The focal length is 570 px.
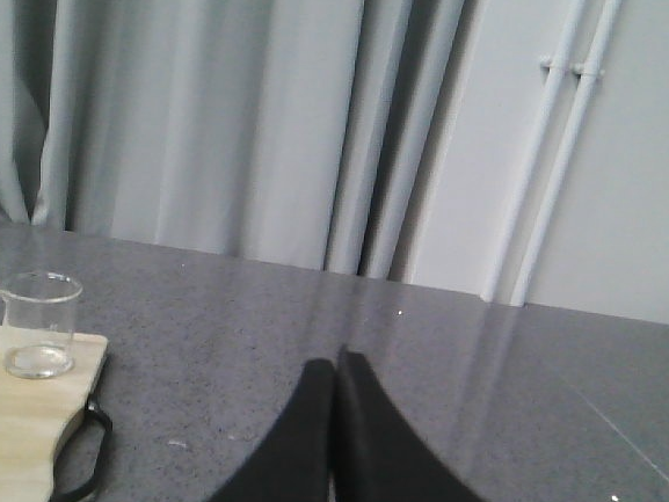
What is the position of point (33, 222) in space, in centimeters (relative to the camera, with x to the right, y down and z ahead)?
(-39.0, -3.8, 74.6)

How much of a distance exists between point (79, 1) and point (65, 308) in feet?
1.475

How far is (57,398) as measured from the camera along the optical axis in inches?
14.91

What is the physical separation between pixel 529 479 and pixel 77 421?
0.326 metres

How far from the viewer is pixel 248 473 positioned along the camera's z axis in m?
0.075

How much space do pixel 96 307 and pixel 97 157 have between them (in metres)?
0.274

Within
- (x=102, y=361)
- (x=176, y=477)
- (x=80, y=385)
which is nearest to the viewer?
(x=176, y=477)

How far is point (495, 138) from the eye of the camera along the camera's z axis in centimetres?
78.9

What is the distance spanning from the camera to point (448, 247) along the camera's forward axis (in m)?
0.834

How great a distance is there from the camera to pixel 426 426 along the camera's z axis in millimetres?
475

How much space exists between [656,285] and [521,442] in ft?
1.779

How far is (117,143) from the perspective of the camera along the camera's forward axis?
75.4 cm

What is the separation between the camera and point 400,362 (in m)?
0.580

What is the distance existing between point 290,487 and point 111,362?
1.443 ft

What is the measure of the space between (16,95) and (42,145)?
0.227 feet

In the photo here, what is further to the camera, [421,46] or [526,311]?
[526,311]

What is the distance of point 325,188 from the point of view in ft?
2.545

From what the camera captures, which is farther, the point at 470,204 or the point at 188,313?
the point at 470,204

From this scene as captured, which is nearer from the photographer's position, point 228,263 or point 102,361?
point 102,361

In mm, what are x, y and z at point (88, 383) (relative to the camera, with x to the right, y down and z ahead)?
(-172, 93, 404)

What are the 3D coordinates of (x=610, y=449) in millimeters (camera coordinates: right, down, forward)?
(242, 173, 502)

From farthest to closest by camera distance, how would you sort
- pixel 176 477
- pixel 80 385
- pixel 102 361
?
pixel 102 361, pixel 80 385, pixel 176 477

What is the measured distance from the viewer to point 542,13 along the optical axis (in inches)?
29.32
